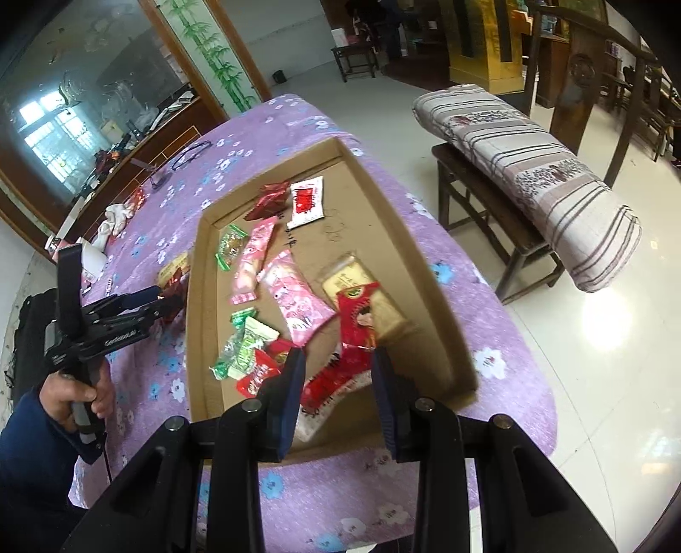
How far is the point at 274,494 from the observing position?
0.484 feet

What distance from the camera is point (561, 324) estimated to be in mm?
725

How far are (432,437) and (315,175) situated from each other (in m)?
0.307

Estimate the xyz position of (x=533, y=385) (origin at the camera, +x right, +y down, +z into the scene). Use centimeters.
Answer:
(13.5, 6.9, 13.3)

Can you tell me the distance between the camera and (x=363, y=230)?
0.237 m

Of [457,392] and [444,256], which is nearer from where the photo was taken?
[457,392]

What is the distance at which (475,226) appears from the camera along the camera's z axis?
3.320ft

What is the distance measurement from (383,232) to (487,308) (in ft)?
0.366

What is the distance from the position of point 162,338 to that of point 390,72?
10.720 ft

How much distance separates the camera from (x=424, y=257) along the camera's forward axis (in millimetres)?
162

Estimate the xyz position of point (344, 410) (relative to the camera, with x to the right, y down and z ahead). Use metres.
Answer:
(0.004, 0.085, 0.165)

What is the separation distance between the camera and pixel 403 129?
1.564 m

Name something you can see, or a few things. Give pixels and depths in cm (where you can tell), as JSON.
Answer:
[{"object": "red packet", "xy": [353, 336], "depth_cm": 16.3}, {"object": "cardboard tray", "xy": [409, 259]}, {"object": "striped cushion", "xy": [532, 170], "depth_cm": 39.0}, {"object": "purple flowered tablecloth", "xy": [489, 297], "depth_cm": 17.8}]

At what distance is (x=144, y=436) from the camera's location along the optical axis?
212 mm

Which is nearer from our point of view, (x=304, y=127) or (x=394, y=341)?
(x=394, y=341)

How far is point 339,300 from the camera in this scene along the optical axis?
0.593 ft

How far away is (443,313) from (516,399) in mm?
82
